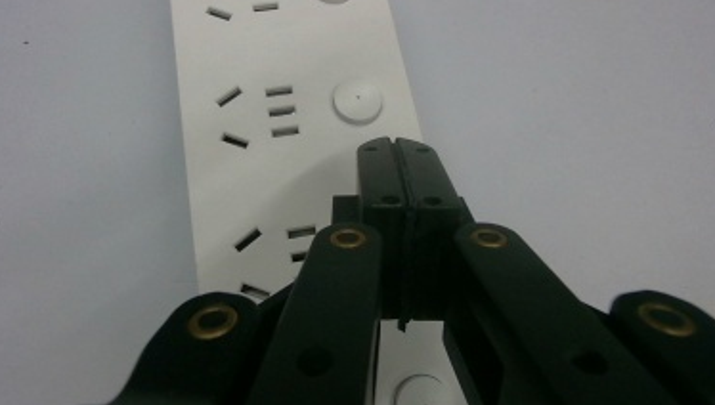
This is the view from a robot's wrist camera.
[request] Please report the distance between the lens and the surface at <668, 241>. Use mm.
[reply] 154
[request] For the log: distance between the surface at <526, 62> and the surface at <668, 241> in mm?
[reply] 88
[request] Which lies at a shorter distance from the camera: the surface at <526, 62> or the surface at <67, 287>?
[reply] surface at <67, 287>
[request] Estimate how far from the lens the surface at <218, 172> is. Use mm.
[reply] 115
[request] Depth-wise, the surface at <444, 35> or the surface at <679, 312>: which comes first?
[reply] surface at <679, 312>
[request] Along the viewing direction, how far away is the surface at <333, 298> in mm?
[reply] 62
